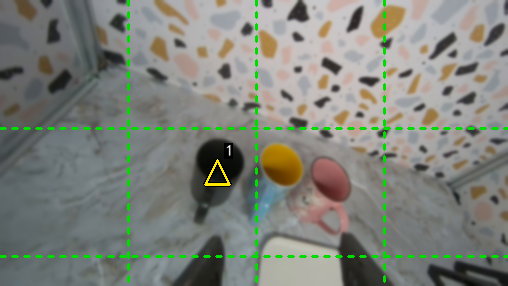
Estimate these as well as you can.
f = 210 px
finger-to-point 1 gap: 361 millimetres
